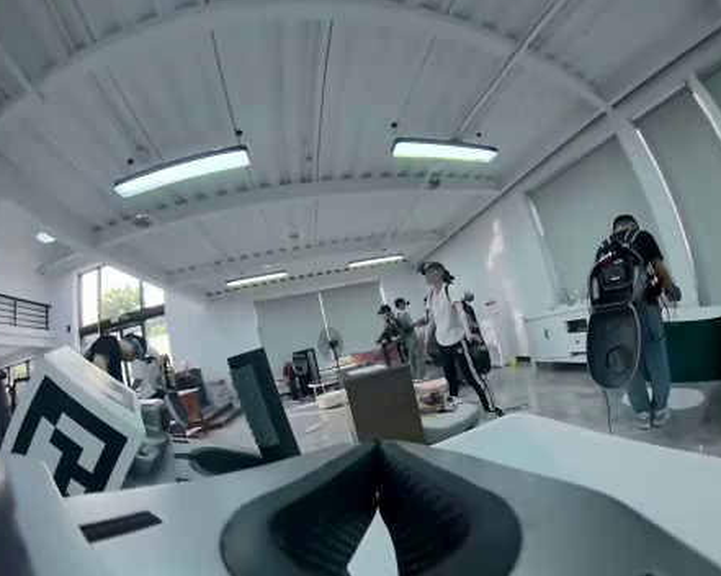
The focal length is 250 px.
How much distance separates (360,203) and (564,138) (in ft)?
13.965

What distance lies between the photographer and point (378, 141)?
142.66 inches

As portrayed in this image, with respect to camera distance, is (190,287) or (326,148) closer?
(326,148)

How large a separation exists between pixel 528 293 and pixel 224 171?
21.708 feet

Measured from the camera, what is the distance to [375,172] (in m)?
4.406

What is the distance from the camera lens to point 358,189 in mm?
4431

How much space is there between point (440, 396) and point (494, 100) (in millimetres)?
4393

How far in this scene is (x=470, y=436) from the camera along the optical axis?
0.928m

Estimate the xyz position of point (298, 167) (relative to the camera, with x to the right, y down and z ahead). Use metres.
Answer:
(-0.991, -1.929, 3.803)

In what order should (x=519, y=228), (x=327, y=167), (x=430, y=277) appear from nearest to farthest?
(x=430, y=277), (x=327, y=167), (x=519, y=228)

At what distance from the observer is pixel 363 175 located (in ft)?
14.563

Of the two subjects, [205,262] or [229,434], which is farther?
[205,262]

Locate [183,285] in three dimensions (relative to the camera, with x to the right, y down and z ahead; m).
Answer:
(-4.936, -0.178, 6.219)

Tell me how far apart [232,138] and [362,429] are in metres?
3.754

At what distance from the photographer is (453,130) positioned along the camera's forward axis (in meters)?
3.584

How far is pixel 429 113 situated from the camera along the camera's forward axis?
10.499ft

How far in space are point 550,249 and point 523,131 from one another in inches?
103.83

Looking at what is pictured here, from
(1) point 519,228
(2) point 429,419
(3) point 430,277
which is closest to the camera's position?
(2) point 429,419

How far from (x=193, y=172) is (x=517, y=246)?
6.514 metres

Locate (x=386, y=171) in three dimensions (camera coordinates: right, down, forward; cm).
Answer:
(46.4, -216.6, 442.9)

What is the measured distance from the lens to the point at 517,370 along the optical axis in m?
4.888

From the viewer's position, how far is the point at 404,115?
3.178 m

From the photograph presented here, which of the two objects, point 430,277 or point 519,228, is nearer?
point 430,277
